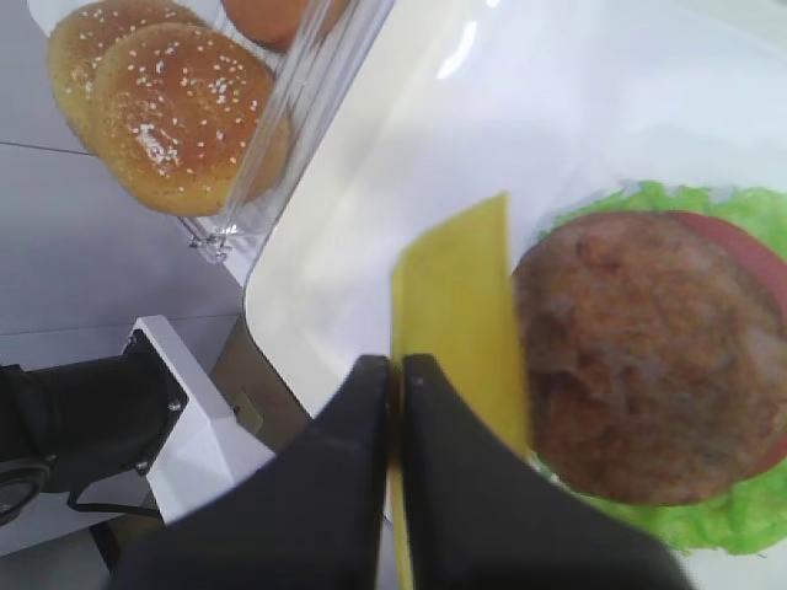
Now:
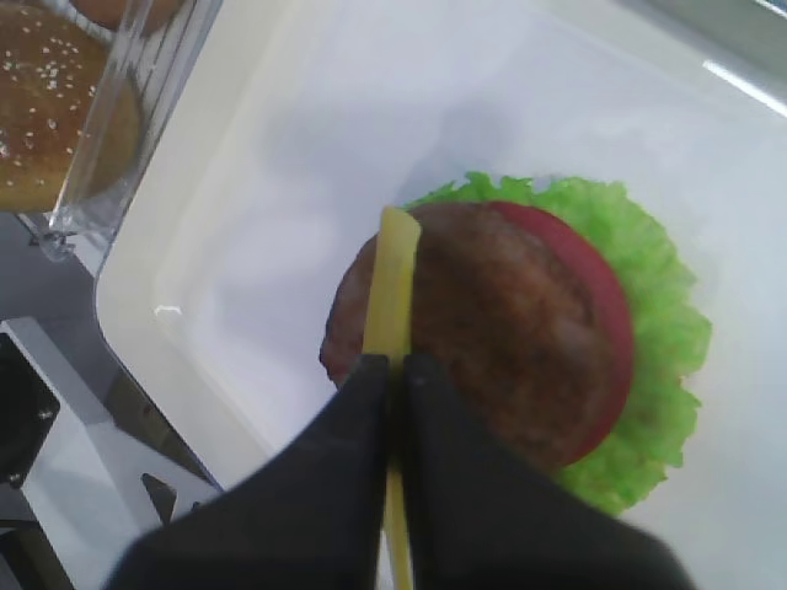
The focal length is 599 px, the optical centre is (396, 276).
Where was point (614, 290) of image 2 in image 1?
out of view
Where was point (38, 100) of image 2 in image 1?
[209, 113]
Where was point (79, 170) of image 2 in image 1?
[242, 178]
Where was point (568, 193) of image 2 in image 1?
[752, 203]
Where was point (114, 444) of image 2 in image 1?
[234, 438]
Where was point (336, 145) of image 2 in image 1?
[485, 156]
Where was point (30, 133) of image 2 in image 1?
[201, 143]
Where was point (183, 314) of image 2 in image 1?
[322, 315]
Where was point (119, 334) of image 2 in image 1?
[265, 332]
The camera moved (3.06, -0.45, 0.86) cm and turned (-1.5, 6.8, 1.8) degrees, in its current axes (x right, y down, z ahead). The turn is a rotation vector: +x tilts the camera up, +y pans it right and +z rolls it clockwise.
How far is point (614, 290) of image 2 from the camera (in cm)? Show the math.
In image 1: out of view, so can't triangulate
Depth by eye ≈ 17.1 cm
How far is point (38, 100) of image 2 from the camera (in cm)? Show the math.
In image 1: (209, 113)
Lens distortion: small
Corrected for the turn = (209, 113) rotated by (1.5, -6.8, -1.8) degrees = (120, 95)
Disparity in x = 120 - 38 = 82 px
Pixels from centre = 120 - 396 = -276 px
Depth = (focal length · move right - pixels from centre · move ahead) / disparity = (599 · 3.06 - (-276) · 0.86) / 82 = (1832.94 - (-237.36)) / 82 = 2070.3 / 82 = 25.2 cm
